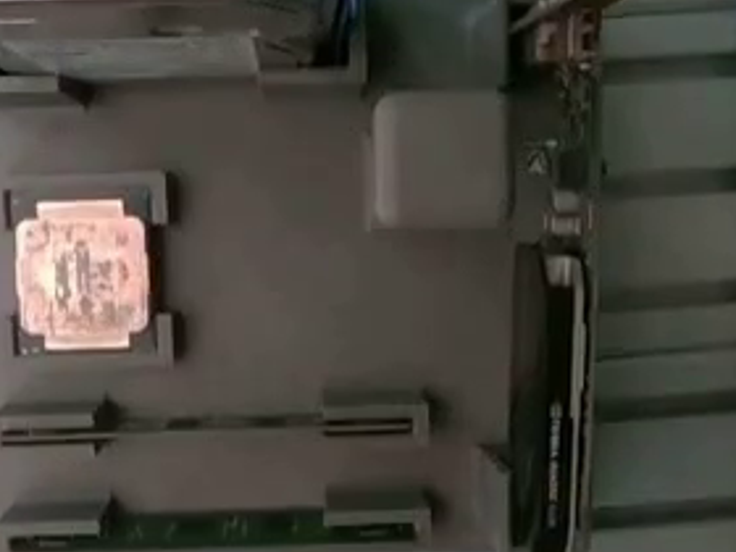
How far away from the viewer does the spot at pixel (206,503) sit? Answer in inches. 14.2 inches.
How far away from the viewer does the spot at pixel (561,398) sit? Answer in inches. 11.5 inches.
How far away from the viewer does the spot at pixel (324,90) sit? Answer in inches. 13.3 inches.
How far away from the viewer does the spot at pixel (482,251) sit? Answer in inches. 14.1 inches.
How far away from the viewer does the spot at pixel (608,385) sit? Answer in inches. 14.8 inches.
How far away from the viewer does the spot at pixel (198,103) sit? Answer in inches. 13.8 inches.
